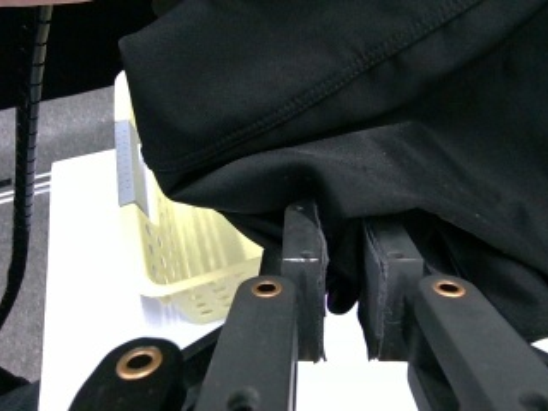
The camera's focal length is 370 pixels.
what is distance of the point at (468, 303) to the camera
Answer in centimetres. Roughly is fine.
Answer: about 6 cm
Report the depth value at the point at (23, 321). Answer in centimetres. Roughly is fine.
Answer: about 97 cm
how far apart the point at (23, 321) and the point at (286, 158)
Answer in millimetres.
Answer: about 1112 mm
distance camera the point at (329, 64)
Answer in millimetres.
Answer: about 87 mm
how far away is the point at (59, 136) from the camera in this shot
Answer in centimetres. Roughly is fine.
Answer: about 134 cm
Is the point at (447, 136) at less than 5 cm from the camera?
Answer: no
